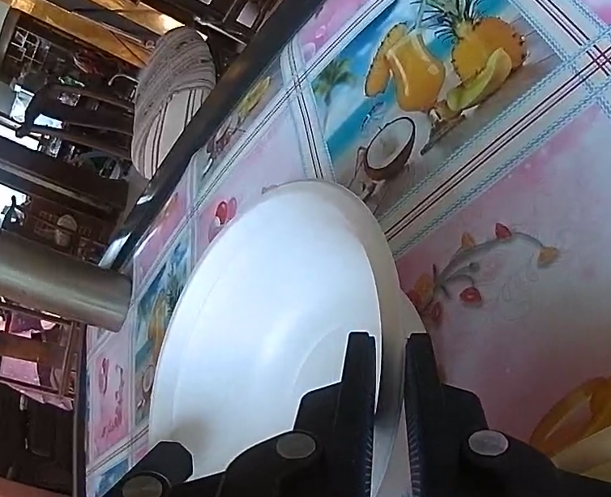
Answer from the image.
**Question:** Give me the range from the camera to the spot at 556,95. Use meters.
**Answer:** 0.157 m

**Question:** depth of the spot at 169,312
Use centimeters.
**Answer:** 38.6 cm

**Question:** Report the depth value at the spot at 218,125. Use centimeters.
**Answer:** 43.5 cm

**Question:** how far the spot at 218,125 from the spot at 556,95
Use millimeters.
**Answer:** 329 mm

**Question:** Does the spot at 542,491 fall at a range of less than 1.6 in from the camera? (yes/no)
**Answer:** no

